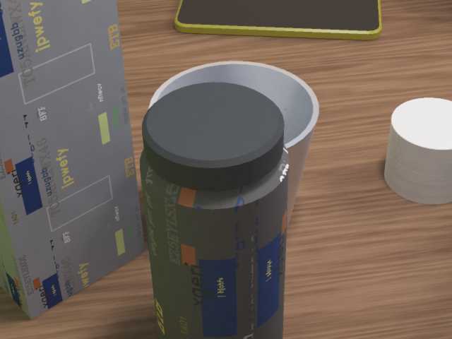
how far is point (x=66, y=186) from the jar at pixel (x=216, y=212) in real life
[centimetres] roughly 10.7 centimetres
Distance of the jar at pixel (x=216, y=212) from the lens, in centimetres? roughly 31.6 centimetres
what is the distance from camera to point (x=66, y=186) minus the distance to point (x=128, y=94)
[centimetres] roughly -18.3 centimetres
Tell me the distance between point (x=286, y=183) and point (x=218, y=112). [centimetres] roughly 3.9 centimetres
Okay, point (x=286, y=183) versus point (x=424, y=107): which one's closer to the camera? point (x=286, y=183)
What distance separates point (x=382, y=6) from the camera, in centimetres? roughly 66.7 centimetres
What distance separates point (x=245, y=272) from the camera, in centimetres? roughly 34.1 centimetres
